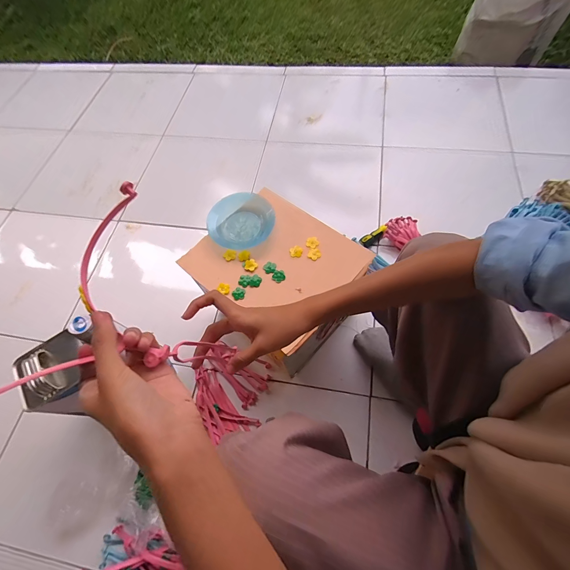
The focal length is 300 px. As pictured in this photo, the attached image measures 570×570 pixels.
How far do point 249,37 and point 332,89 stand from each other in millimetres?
902

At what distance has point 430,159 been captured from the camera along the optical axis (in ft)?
3.08

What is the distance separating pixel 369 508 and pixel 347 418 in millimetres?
425

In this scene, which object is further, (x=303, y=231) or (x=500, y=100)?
(x=500, y=100)

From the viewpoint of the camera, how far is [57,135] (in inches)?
45.45

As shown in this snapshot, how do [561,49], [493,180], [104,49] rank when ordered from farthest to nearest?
[104,49], [561,49], [493,180]

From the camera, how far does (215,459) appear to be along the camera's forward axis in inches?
8.50

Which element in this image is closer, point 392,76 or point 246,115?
point 392,76

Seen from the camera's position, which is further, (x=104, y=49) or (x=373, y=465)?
(x=104, y=49)

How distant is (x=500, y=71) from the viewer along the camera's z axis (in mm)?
1043

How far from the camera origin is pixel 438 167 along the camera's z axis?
0.96 m

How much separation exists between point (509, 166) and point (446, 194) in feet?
0.60

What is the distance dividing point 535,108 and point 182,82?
137.3 centimetres

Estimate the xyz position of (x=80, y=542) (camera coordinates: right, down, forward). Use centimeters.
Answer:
(-39.7, 49.9, 58.7)

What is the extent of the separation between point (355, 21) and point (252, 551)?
7.432 ft

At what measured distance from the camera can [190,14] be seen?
1784 millimetres

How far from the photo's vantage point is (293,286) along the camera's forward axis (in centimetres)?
52.6

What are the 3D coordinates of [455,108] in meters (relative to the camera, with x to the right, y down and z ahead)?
(0.644, -0.664, 1.138)

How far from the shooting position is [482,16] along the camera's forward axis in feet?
3.74

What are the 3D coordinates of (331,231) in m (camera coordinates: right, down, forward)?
(0.087, -0.099, 0.562)

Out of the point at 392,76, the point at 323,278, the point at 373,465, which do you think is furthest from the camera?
the point at 392,76

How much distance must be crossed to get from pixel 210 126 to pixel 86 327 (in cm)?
141.0

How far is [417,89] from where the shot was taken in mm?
1105
